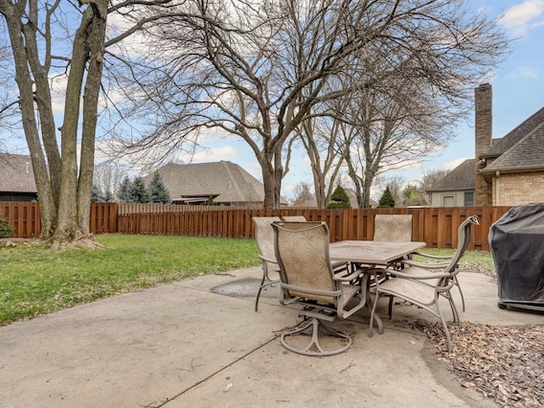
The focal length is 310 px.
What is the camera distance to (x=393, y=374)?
7.00 ft

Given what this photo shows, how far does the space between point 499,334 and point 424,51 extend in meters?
6.05

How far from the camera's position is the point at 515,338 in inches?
107

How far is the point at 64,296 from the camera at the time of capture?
4.12m

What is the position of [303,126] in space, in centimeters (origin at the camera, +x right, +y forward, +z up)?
(182, 1777, 446)

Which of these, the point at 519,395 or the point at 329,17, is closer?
the point at 519,395

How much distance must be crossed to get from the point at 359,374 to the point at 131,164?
36.4 feet

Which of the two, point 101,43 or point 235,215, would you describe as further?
point 235,215

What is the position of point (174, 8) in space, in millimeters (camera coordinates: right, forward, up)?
(-2794, 8959, 5648)

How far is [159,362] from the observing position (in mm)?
2351

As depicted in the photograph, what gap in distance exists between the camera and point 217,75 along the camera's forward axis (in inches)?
447

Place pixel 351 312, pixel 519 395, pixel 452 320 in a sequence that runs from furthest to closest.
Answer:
pixel 452 320 > pixel 351 312 > pixel 519 395

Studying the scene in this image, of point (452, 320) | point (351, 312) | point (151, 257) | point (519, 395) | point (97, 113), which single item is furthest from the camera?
point (97, 113)

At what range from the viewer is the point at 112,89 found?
10.5m

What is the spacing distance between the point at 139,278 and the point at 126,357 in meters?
3.01

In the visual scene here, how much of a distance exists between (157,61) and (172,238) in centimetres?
633

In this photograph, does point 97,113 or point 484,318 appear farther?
point 97,113

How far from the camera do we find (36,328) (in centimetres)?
309

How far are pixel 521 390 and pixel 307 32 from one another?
10.7 meters

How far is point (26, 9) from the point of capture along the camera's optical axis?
369 inches

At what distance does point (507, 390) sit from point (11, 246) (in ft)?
34.1

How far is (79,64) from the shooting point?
28.2 feet

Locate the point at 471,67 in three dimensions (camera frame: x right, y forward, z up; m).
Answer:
(4.76, 7.21, 3.25)
